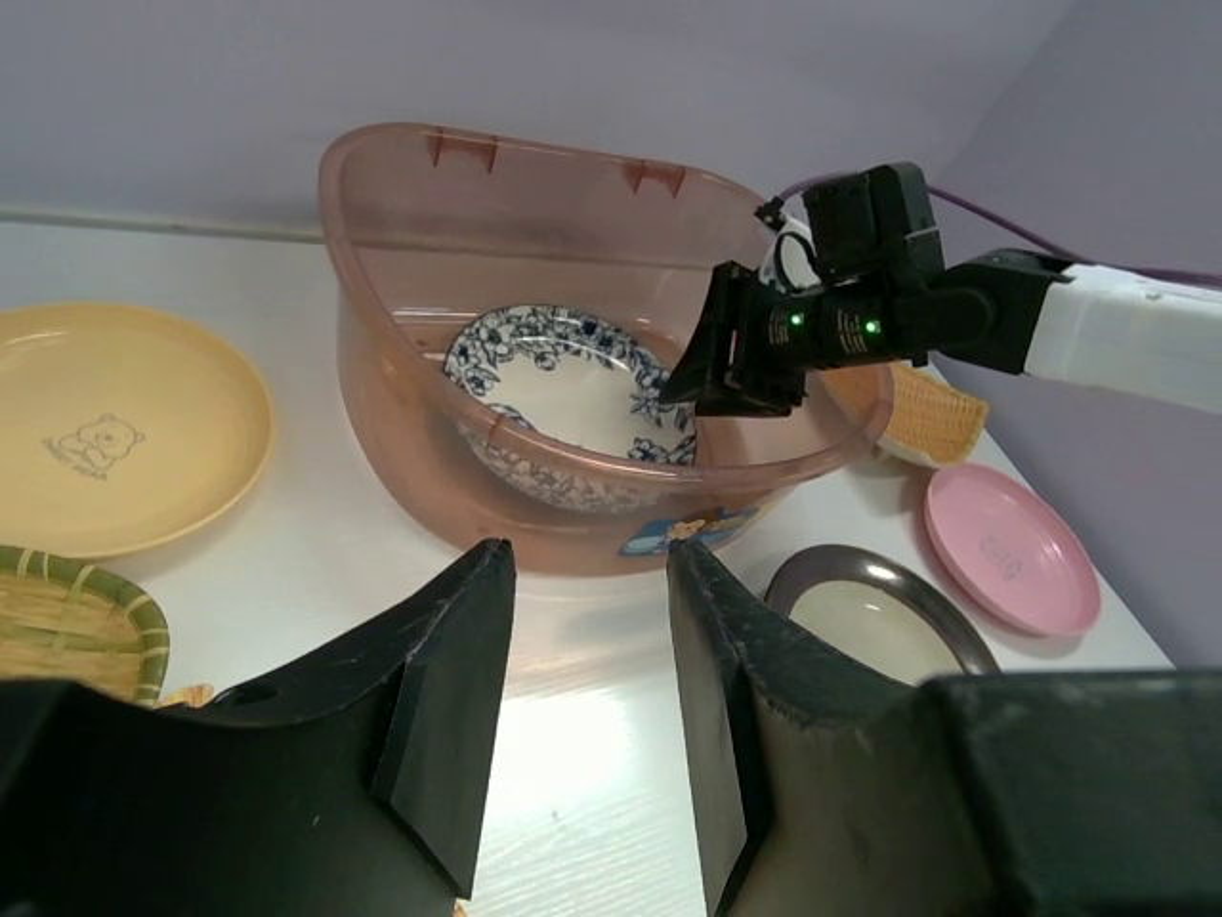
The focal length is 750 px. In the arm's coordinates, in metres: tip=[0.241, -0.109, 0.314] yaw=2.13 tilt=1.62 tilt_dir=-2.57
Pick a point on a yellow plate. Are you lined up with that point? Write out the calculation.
Yellow plate: pixel (138, 421)
Where the gripper would land if it went straight down: (376, 894)
Gap right in the picture ≈ -0.200 m
Gap up in the picture ≈ 0.250 m
Picture right, in the arm's axes = (cos(yaw), sin(yaw)) = (cos(2.13), sin(2.13)) = (-0.531, 0.848)
Picture up, in the arm's axes = (-sin(yaw), cos(yaw)) = (-0.848, -0.531)
Move = gap right · picture right + gap up · picture up = -0.200 · (-0.531, 0.848) + 0.250 · (-0.848, -0.531) = (-0.106, -0.302) m
Goal = tip + move = (0.241, -0.109) + (-0.106, -0.302) = (0.135, -0.411) m
Length of the move = √((-0.106)² + (-0.302)²) = 0.320 m
Lined up (within 0.02 m)? 0.320 ≥ 0.02, so no
